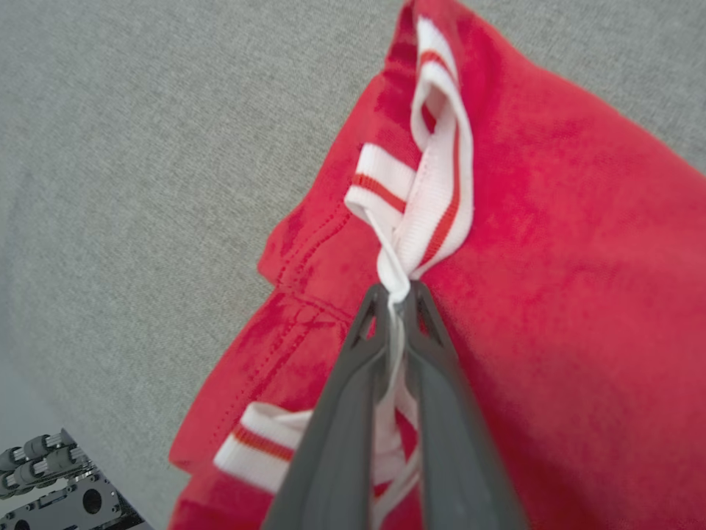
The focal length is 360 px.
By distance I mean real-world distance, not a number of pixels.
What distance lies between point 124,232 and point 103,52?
0.104 metres

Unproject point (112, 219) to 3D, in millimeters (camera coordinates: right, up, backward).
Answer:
(-110, 21, -173)

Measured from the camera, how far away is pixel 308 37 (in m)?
0.164

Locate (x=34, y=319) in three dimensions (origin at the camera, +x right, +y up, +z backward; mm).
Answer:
(-156, -27, -185)

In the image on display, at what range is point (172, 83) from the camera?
0.583 ft

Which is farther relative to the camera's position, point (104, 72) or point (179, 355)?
point (104, 72)

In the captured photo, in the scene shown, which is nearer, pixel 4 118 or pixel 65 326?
pixel 65 326

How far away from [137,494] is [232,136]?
159mm

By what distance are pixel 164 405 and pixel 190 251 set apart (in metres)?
0.065

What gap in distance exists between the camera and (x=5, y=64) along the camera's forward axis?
8.59 inches

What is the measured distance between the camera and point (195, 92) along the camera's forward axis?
0.568 ft

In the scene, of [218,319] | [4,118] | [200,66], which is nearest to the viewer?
[218,319]

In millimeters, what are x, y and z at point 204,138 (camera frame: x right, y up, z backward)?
(-67, 57, -167)

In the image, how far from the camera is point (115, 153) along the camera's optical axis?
17.9cm

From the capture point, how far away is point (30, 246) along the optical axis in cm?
18.9

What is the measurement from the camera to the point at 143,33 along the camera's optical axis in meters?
0.190

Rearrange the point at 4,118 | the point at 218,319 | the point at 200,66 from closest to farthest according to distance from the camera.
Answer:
the point at 218,319, the point at 200,66, the point at 4,118

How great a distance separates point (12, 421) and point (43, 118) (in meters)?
0.160

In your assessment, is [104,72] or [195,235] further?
[104,72]

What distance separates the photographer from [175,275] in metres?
0.160

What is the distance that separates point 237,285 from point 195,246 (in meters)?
0.027

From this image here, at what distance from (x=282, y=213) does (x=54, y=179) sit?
0.128m

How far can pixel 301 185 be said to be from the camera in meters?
0.150
